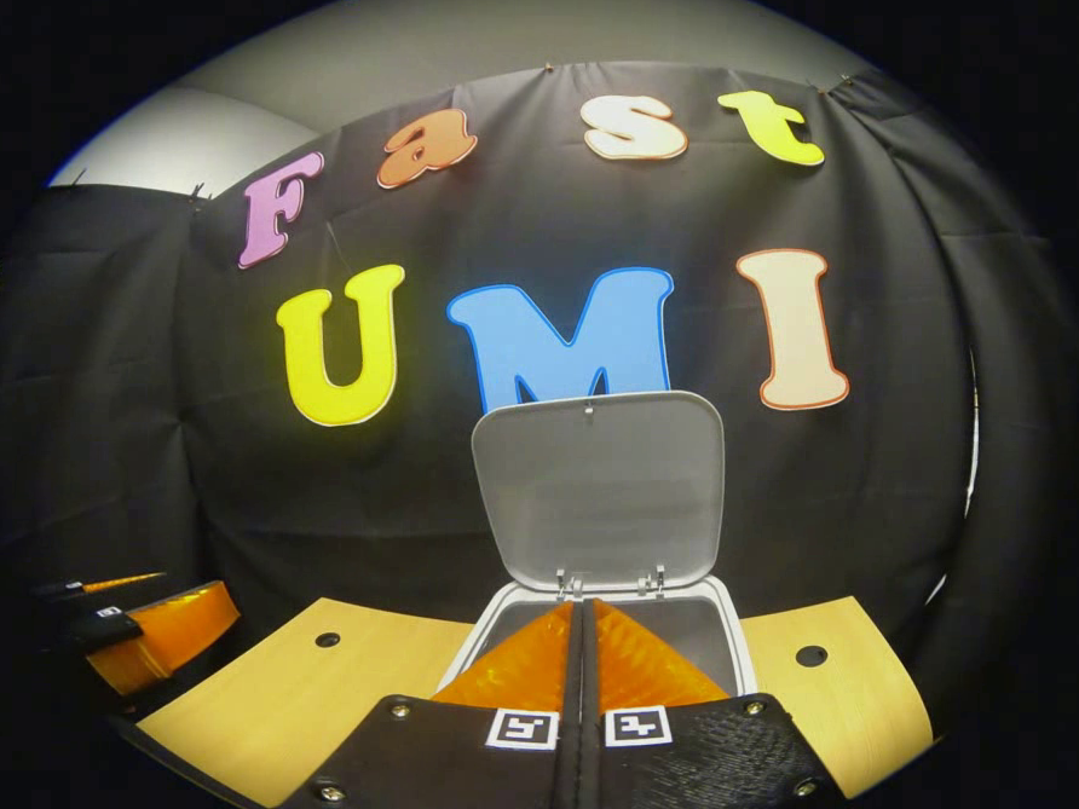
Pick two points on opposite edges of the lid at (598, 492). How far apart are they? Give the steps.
Physical span ≈ 19.1 cm
Edges: (484, 499), (722, 485)
Span in the image = √((722 − 484)² + (499 − 485)²) = 238 px
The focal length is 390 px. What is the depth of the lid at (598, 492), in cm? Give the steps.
Depth = focal length × physical span ÷ span in the image = 390 × 19.1 ÷ 238 = 31.3 cm
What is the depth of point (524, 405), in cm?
27.0
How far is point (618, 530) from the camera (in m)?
0.306
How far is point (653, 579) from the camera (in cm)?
31.8
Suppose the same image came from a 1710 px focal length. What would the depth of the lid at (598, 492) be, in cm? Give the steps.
Depth = focal length × physical span ÷ span in the image = 1710 × 19.1 ÷ 238 = 137.2 cm
